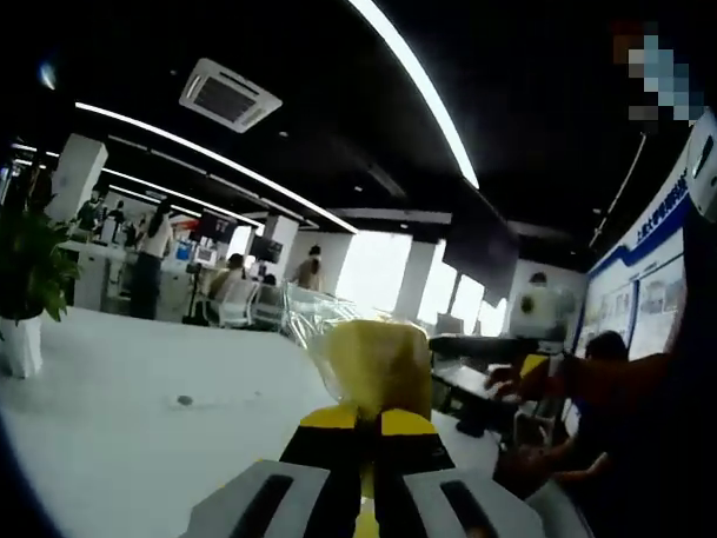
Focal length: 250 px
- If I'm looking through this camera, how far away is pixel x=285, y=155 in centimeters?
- Depth: 335 cm.
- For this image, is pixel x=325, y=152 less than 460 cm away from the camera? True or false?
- true
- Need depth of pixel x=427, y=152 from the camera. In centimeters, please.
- 255 cm from the camera.
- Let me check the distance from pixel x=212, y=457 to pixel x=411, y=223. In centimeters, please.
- That's roughly 473 cm.
